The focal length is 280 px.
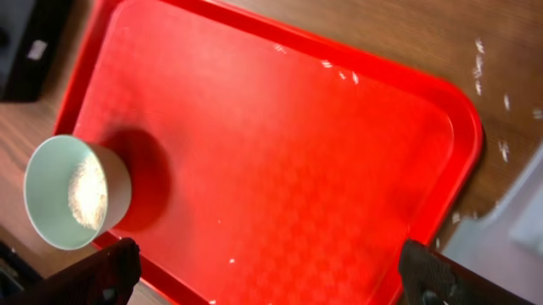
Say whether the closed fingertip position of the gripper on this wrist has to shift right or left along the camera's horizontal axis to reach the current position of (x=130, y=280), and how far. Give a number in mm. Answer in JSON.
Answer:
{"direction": "left", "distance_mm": 45}

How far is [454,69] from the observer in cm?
22.5

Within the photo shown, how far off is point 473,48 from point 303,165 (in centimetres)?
16.9

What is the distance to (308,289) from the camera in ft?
0.841

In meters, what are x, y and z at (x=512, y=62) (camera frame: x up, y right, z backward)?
(0.070, 0.191, -0.213)

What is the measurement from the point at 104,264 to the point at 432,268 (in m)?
0.091

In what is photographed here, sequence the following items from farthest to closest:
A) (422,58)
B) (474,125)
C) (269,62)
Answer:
1. (269,62)
2. (422,58)
3. (474,125)

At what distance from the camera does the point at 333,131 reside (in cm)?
25.0

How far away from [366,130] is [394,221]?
8.3cm

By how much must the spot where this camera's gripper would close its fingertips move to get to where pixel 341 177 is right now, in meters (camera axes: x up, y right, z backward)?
(0.011, 0.066, -0.153)

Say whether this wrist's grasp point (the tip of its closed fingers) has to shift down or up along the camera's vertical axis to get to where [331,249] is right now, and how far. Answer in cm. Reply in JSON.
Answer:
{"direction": "down", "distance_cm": 5.5}

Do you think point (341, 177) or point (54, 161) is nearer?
point (341, 177)

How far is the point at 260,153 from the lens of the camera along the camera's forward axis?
0.269 meters

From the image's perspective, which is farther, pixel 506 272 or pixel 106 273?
pixel 506 272

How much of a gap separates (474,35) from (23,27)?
0.454 m

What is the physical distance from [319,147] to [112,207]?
0.213m

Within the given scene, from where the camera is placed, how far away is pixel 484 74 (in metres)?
0.219

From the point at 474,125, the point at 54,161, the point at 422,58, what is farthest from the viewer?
the point at 54,161

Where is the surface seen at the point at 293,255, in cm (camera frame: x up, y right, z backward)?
(-9.9, 2.4, -26.0)

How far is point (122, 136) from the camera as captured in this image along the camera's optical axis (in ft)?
1.038

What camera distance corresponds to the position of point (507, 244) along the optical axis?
0.169m

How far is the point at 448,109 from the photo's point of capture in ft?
0.723

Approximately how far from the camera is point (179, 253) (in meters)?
0.295

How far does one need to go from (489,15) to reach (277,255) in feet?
0.894

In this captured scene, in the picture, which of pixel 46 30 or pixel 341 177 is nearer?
pixel 341 177

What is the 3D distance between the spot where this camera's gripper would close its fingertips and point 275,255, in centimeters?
18.3

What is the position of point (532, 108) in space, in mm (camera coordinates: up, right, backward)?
(33, 203, -210)
